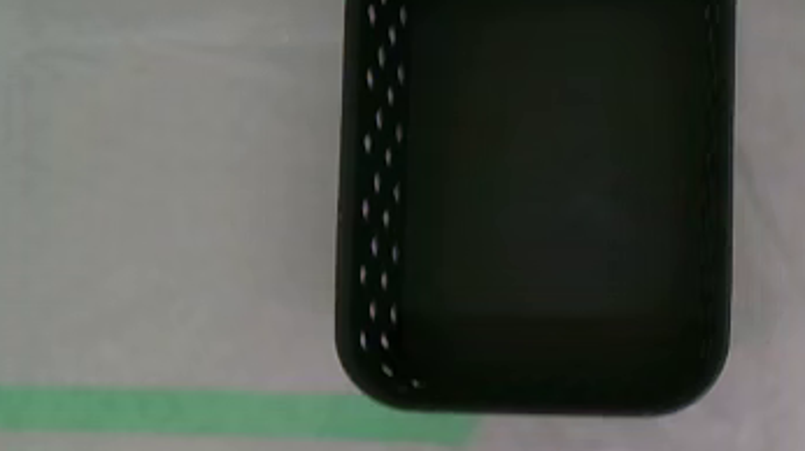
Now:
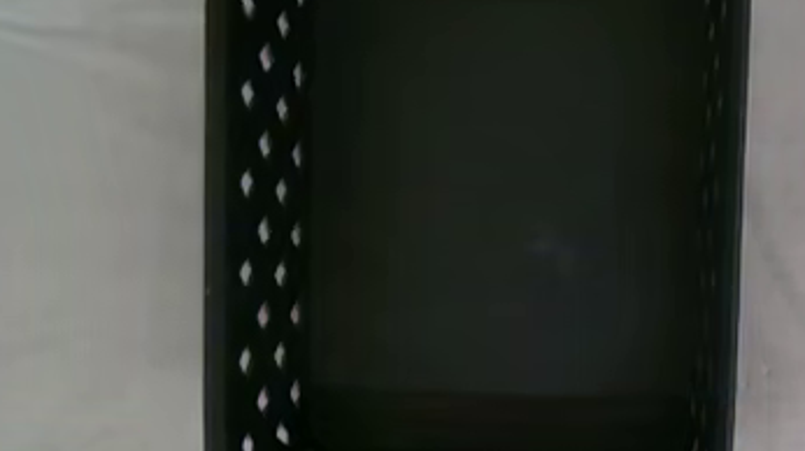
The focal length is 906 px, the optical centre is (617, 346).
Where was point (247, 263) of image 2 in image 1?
[366, 201]
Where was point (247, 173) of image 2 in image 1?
[368, 136]
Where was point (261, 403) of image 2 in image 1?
[371, 313]
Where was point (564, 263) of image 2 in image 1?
[601, 216]
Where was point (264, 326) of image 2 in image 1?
[375, 254]
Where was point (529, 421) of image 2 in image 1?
[574, 339]
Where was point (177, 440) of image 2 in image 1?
[297, 359]
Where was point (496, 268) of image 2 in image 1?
[548, 220]
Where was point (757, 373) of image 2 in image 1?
[752, 299]
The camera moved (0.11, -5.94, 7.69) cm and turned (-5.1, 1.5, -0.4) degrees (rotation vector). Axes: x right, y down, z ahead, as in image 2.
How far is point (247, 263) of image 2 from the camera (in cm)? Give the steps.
Match in image 1: (366, 201)
Lens distortion: small
Corrected for the turn = (366, 201) rotated by (5.1, -1.5, 0.4) degrees = (337, 114)
Shift in y = 114 - 263 = -149 px
Pixels from centre = 114 - 346 = -232 px
Depth = (focal length * move down - pixels from centre * move ahead) / shift = (906 * (-5.94) - (-232) * 7.69) / (-149) = (-5381.64 - (-1784.08)) / (-149) = -3597.56 / (-149) = 24.1 cm
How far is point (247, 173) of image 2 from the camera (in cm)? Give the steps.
Match in image 1: (368, 136)
Lens distortion: small
Corrected for the turn = (368, 136) rotated by (5.1, -1.5, 0.4) degrees = (337, 45)
Shift in y = 45 - 173 = -128 px
Pixels from centre = 45 - 346 = -301 px
Depth = (focal length * move down - pixels from centre * move ahead) / shift = (906 * (-5.94) - (-301) * 7.69) / (-128) = (-5381.64 - (-2314.69)) / (-128) = -3066.95 / (-128) = 24.0 cm
